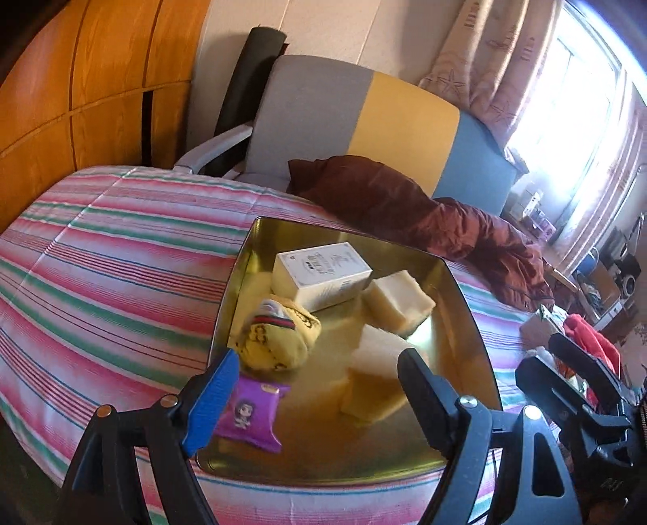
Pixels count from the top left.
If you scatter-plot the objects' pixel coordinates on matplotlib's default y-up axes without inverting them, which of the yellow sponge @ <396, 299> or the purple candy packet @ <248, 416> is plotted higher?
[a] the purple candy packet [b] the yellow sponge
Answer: a
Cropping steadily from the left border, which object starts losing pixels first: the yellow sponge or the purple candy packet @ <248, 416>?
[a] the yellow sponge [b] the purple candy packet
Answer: b
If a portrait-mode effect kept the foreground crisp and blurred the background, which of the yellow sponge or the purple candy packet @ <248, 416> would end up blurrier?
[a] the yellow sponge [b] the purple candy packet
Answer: a
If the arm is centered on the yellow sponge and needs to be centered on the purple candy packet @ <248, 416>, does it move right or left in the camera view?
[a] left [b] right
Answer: a
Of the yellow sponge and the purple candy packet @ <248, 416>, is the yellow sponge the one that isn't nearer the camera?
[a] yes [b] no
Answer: a
